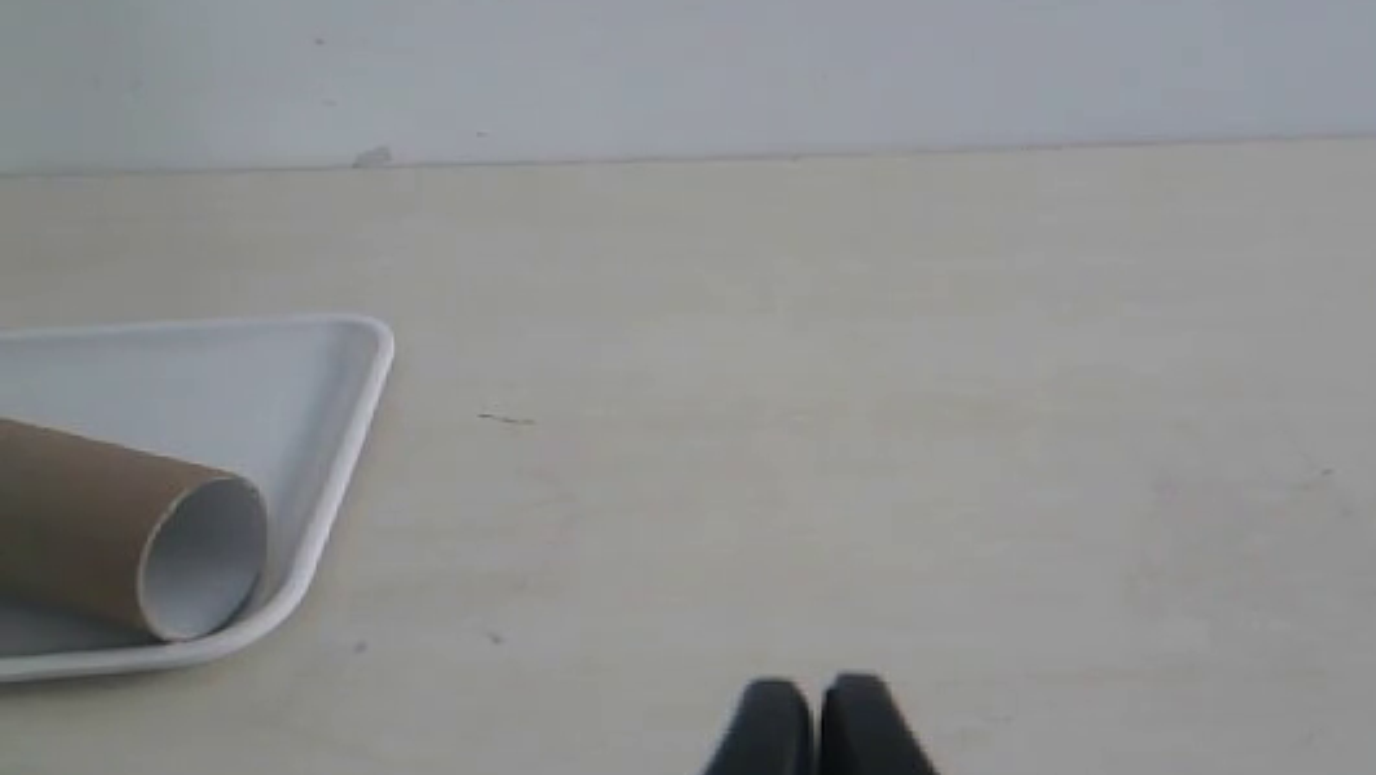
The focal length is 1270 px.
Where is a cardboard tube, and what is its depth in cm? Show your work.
Location: (117, 540)
Endpoints: (103, 624), (143, 453)
Size in the image = √((143 - 103)² + (624 - 453)²) = 176 px
Actual size ≈ 5.0 cm
Depth = focal length × actual size / size in the image = 1270 × 5.0 / 176 = 36.1 cm
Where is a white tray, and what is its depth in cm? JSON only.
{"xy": [314, 366], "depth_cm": 50.4}
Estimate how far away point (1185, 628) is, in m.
0.376
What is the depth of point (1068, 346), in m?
0.508
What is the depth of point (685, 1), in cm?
62.1
